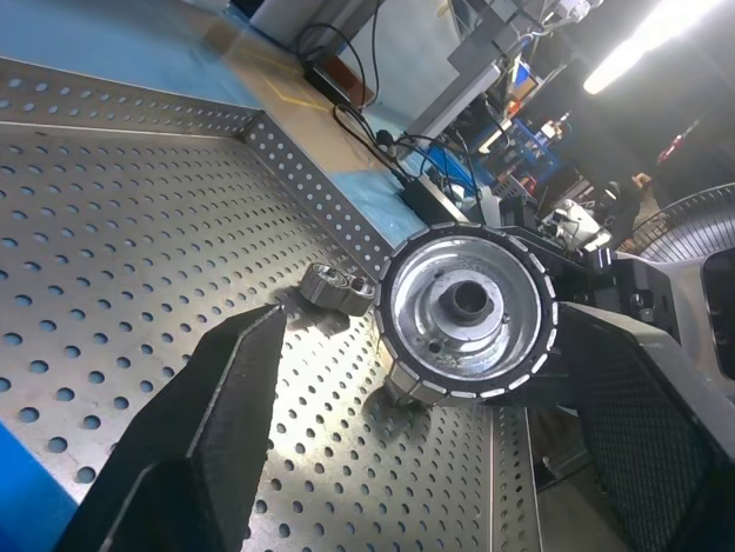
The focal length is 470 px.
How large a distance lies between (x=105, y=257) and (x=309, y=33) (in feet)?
3.170

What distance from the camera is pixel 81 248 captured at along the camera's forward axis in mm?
224

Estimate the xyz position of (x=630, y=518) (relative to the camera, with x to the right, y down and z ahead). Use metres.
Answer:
(0.042, 0.038, 0.072)

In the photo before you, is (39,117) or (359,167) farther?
(359,167)

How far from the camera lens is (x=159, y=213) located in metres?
0.291

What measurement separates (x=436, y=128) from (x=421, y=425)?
75.9 centimetres

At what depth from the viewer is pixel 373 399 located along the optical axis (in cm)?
32.3

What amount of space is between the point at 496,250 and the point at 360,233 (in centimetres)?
36.5

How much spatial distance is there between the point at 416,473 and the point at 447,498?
0.093 feet

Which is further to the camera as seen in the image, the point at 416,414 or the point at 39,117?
the point at 416,414

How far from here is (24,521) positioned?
0.094 meters

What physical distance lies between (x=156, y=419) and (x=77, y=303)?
169 millimetres

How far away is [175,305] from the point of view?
0.245 metres

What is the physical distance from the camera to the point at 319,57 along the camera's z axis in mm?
1067

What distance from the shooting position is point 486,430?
419 mm

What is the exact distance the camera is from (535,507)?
1.033 feet

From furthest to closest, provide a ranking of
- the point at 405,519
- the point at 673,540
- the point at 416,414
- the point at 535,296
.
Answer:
1. the point at 416,414
2. the point at 405,519
3. the point at 535,296
4. the point at 673,540

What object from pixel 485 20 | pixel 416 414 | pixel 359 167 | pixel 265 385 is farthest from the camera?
pixel 485 20

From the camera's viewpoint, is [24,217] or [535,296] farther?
[24,217]

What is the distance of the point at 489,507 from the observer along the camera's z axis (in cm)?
33.0

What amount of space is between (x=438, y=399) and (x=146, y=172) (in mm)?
278

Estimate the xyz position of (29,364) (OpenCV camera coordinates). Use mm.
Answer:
(-125, 33, 169)

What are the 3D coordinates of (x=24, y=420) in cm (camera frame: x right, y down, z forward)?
(-11.8, 5.0, 15.6)
